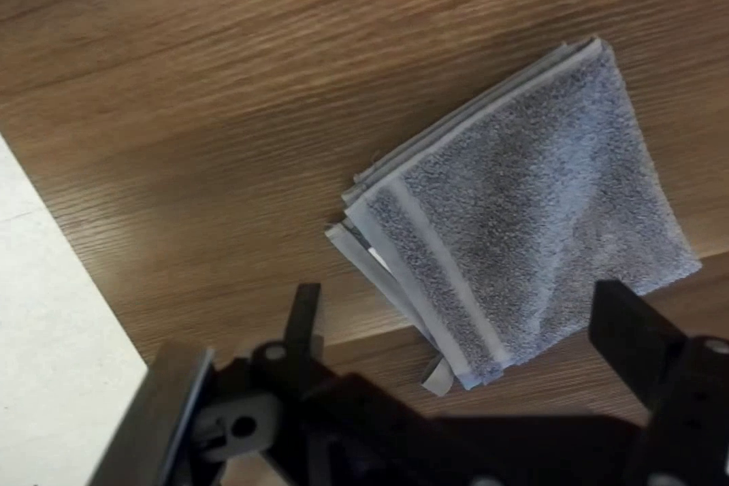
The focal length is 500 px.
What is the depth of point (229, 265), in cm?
35.5
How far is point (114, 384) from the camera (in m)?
1.38
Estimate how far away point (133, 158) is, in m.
0.32
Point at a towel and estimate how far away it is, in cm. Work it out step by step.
Pixel: (518, 205)
Edges: (381, 292), (647, 148)
Apparent size = √((647 − 381)² + (292 − 148)²) = 302 px
Real size ≈ 19.2 cm
Distance from the camera = focal length × real size / apparent size = 500 × 19.2 / 302 = 31.8 cm
